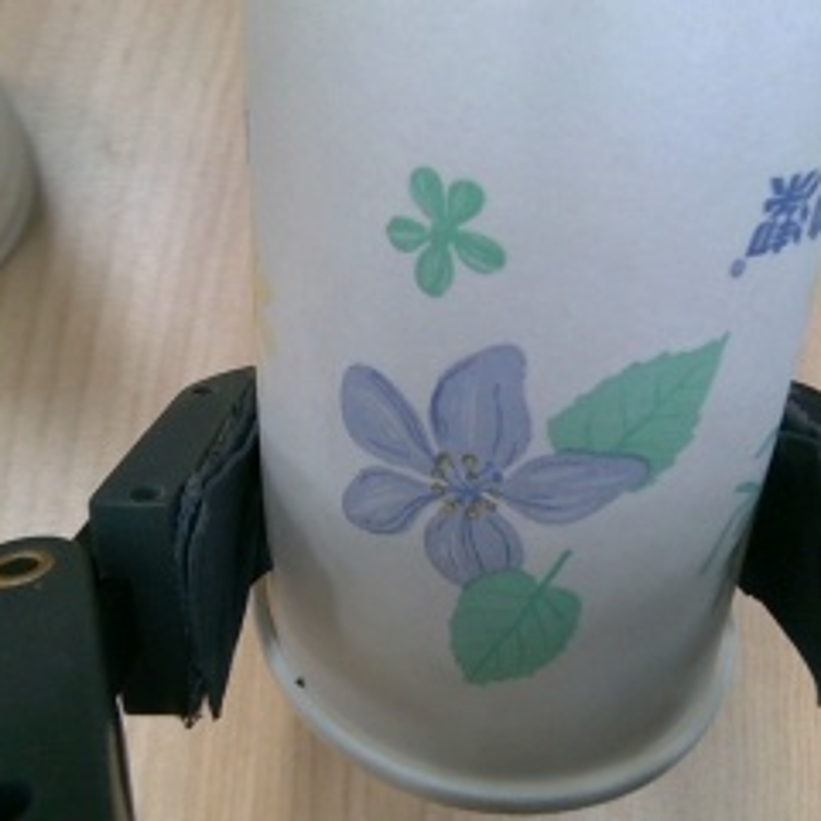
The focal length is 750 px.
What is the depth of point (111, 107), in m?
0.176
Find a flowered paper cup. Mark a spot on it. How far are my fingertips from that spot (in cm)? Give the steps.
Where the fingertips would meet: pixel (480, 460), depth: about 11.4 cm
Flowered paper cup: pixel (552, 169), depth: about 4.6 cm
Ahead = object depth - fingertip depth = 4.6 - 11.4 = -6.8 cm
Right of the fingertips: about -0.1 cm
Down from the fingertips: about -2.2 cm
Straight-line distance = sqrt(ahead^2 + right^2 + down^2) = sqrt((-6.8)^2 + (-0.1)^2 + (-2.2)^2) = 7.1 cm
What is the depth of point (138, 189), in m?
0.172
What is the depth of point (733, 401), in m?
0.057
